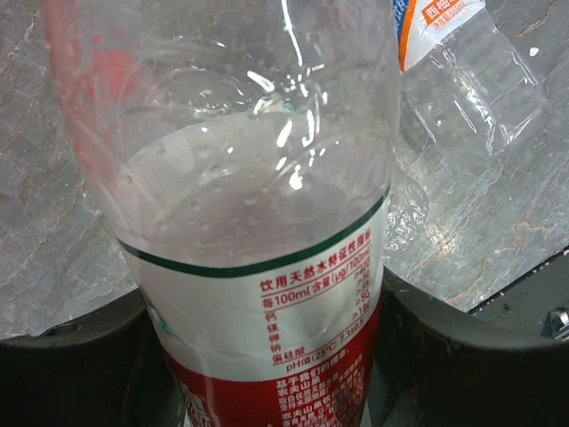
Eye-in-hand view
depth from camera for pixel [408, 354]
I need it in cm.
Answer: Somewhere near 8 cm.
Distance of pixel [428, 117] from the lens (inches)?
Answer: Its depth is about 10 in.
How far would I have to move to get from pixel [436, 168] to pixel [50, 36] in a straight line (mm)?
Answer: I'd say 293 mm.
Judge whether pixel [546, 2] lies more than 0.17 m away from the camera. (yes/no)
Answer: Yes
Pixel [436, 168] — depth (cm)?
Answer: Its depth is about 29 cm.
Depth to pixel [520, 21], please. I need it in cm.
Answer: I'd say 27 cm.
